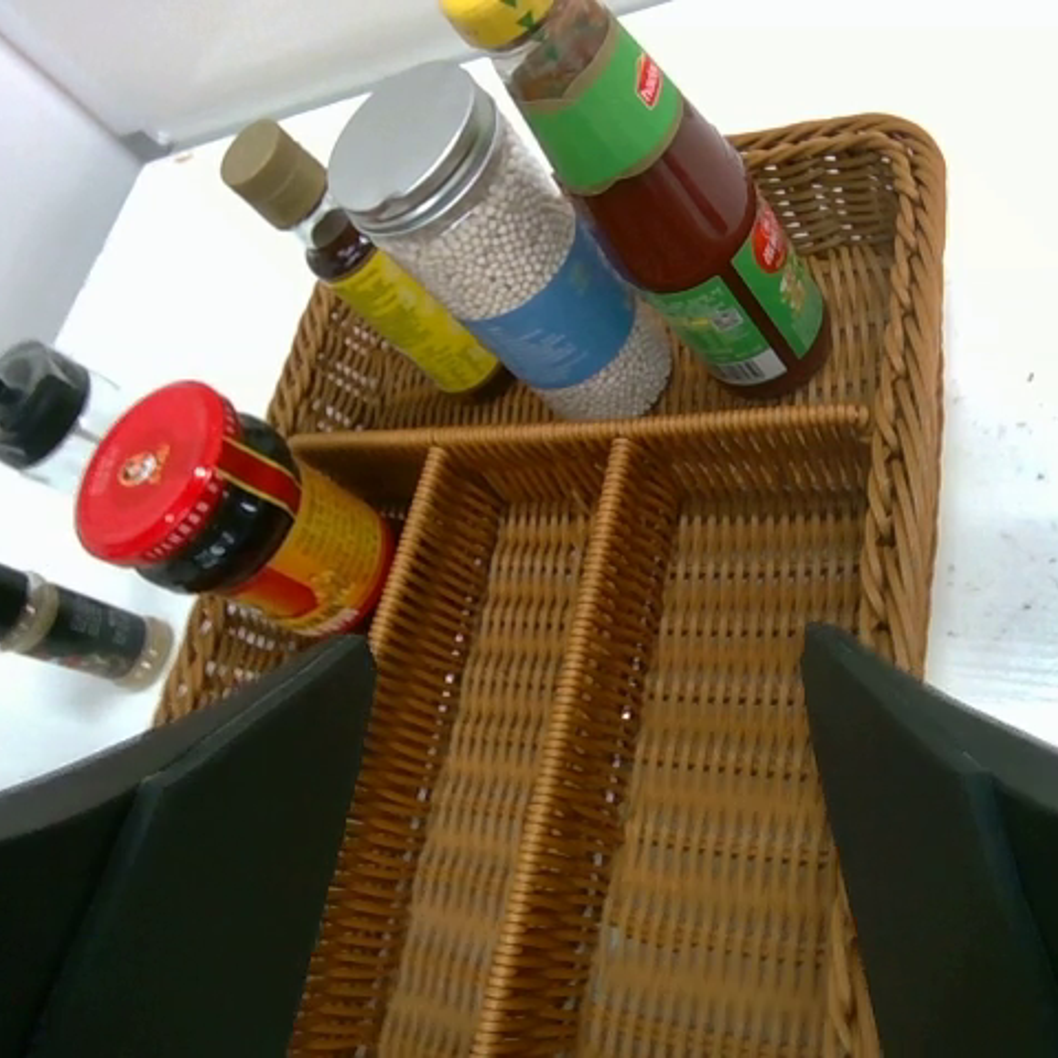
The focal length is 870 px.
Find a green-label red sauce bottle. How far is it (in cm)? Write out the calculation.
Location: (686, 225)
Opposite edges: (590, 214), (715, 128)
Apparent size = √((715 − 590)² + (214 − 128)²) = 152 px
True size ≈ 4.4 cm
Depth = focal length × true size ÷ apparent size = 870 × 4.4 ÷ 152 = 25.2 cm
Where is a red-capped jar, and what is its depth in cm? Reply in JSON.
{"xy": [197, 497], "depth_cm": 26.6}
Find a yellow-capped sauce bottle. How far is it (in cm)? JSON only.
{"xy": [265, 170], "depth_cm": 29.3}
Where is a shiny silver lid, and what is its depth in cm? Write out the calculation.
Location: (413, 153)
Opposite edges: (348, 212), (475, 84)
Apparent size = √((475 − 348)² + (212 − 84)²) = 180 px
True size ≈ 5.4 cm
Depth = focal length × true size ÷ apparent size = 870 × 5.4 ÷ 180 = 26.1 cm
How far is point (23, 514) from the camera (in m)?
0.58
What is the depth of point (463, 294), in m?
0.29
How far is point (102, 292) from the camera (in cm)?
66.6
